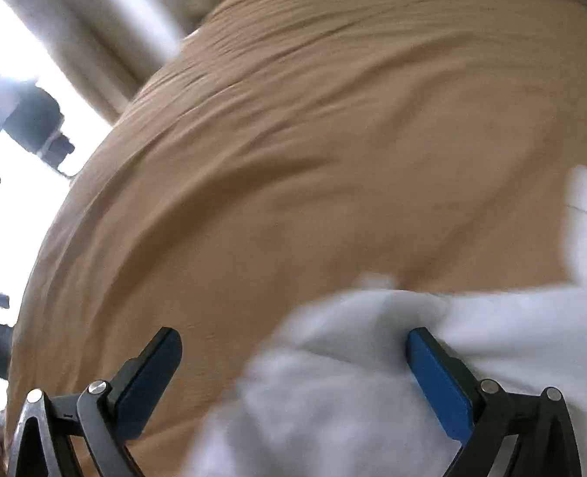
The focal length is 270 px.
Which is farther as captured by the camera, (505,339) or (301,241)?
(301,241)

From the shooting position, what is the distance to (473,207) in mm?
114

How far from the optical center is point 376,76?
0.574 feet

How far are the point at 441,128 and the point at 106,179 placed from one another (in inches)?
11.76

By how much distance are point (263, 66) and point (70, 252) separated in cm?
26.6

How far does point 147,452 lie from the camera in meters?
0.105

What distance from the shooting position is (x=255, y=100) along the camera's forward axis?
200 millimetres

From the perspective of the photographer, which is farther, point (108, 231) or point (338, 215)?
point (108, 231)

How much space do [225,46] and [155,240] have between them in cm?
31.3

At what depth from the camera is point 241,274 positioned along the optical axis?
0.442 ft

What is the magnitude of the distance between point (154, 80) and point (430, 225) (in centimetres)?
45.2

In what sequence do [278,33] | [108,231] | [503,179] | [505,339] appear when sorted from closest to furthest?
[505,339] < [503,179] < [108,231] < [278,33]

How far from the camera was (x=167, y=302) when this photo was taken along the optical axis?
5.60 inches

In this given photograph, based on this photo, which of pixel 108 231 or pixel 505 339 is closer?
pixel 505 339

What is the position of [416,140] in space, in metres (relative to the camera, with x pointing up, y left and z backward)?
(0.058, -0.072, -0.140)

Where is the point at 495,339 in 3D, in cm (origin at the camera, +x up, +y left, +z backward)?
(-4.2, -8.7, -8.5)

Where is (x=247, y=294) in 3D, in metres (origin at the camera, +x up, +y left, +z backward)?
(-0.027, 0.023, -0.129)

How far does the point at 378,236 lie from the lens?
0.412ft

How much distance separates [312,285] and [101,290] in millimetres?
161

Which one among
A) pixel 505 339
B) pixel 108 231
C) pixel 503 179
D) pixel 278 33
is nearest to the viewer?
pixel 505 339

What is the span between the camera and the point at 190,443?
0.336ft

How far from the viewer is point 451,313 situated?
0.101 metres

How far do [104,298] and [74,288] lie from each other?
0.057 metres
